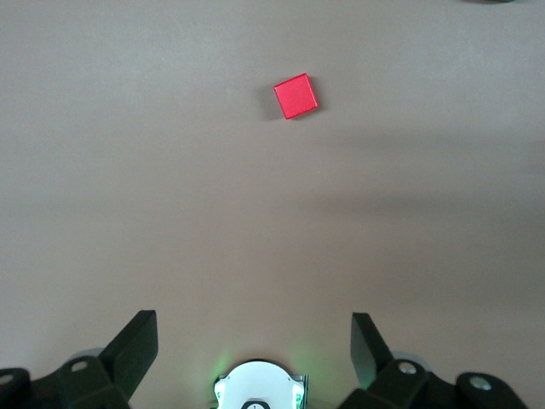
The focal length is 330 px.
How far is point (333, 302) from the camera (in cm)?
63.0
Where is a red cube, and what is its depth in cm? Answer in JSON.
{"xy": [295, 97], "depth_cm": 46.6}
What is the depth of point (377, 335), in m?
0.128
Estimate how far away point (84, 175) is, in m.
0.559
